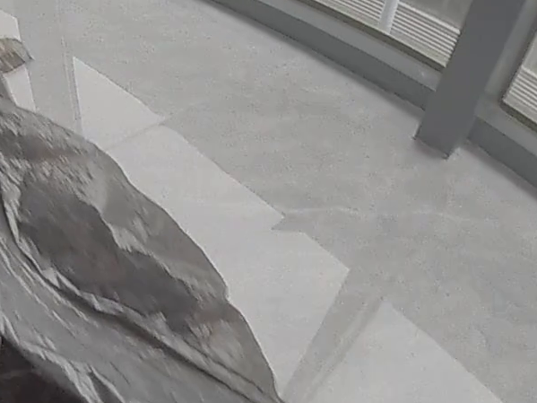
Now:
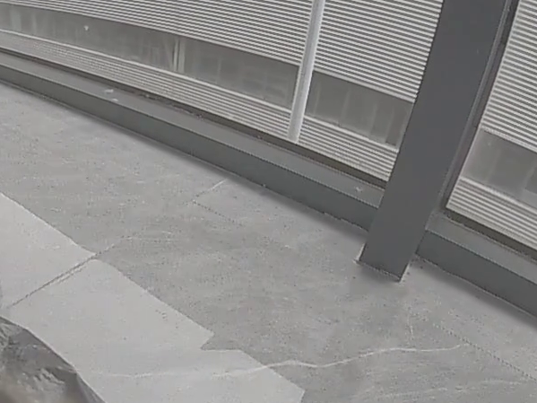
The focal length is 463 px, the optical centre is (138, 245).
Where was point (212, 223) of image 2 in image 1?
[287, 88]
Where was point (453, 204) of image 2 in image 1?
[511, 96]
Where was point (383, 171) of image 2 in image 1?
[445, 53]
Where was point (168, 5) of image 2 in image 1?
out of view
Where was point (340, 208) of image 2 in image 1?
[405, 87]
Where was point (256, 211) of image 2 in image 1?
[328, 81]
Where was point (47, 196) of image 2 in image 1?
[141, 56]
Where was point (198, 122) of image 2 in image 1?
out of view
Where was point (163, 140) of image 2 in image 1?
[248, 10]
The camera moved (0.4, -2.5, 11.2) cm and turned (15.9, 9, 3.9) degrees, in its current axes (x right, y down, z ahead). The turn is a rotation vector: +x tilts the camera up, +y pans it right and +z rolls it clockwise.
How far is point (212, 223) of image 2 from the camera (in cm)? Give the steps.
In image 1: (287, 88)
Lens distortion: too large to triangulate
Depth by eye ≈ 65.9 cm
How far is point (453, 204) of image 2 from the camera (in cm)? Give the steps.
In image 1: (511, 96)
Lens distortion: too large to triangulate
Depth by eye ≈ 60.0 cm
